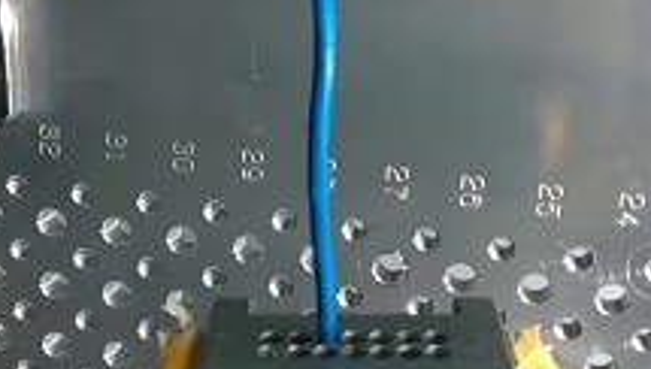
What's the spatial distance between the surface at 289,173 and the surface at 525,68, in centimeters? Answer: Just about 7cm.
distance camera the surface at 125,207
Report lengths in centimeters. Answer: Around 26cm.
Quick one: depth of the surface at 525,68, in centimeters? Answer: It's roughly 23cm from the lens.
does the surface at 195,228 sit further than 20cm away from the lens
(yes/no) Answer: yes
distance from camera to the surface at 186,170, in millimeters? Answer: About 254mm.
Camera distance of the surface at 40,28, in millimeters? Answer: 252mm from the camera.
